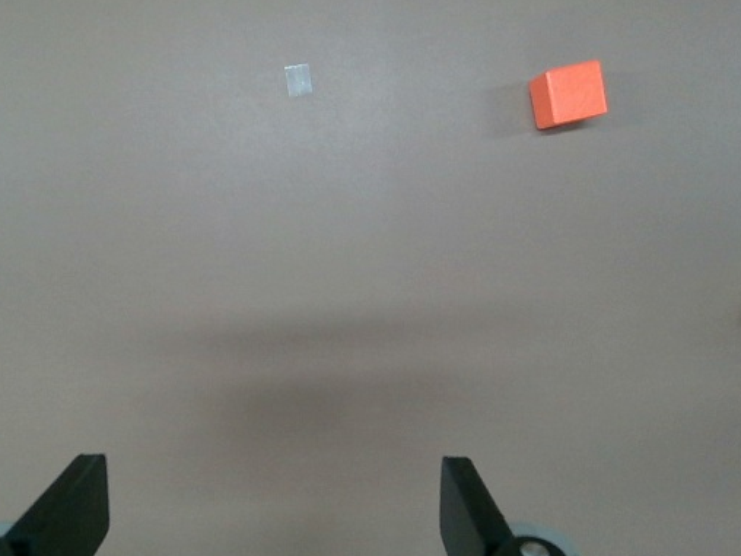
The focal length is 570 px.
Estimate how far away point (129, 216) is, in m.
0.587
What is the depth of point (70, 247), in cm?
59.2
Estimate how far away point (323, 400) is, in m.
0.599
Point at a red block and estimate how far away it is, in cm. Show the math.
Pixel: (568, 94)
Edges: (562, 68), (574, 122)
Apparent size = √((574 - 562)² + (122 - 68)²) = 55 px
Physical size ≈ 5.1 cm
Depth = focal length × physical size / apparent size = 570 × 5.1 / 55 = 52.9 cm
